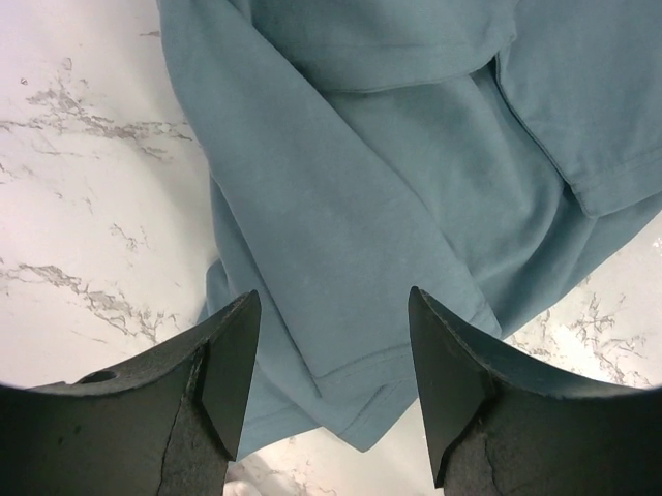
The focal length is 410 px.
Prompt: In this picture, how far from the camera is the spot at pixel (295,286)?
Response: 0.216 metres.

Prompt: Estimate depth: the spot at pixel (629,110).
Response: 0.230 metres.

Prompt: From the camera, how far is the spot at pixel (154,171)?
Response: 0.234 metres.

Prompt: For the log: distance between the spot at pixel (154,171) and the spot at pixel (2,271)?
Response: 0.109 metres.

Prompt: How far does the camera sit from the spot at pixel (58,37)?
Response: 0.215 metres.

